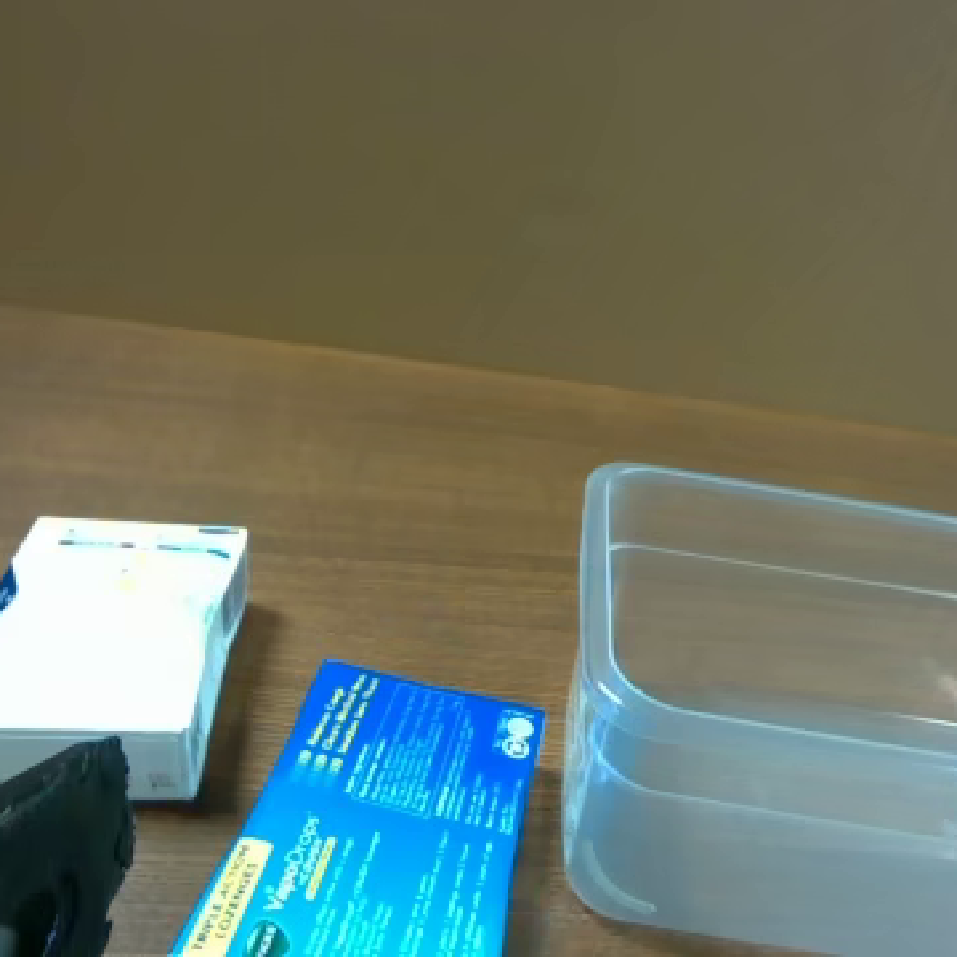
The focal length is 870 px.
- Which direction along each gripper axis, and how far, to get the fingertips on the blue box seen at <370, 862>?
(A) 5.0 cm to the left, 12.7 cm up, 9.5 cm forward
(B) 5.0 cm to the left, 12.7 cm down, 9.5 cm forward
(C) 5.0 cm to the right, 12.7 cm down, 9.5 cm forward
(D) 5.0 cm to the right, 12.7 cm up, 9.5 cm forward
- (B) 5.0 cm to the left, 12.7 cm down, 9.5 cm forward
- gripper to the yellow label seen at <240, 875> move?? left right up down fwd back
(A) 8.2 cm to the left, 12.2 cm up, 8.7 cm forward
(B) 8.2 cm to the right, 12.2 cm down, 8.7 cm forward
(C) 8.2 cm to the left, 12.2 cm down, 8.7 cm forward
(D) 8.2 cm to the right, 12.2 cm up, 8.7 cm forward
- (C) 8.2 cm to the left, 12.2 cm down, 8.7 cm forward
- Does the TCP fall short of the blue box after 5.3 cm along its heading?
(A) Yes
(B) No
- (A) Yes
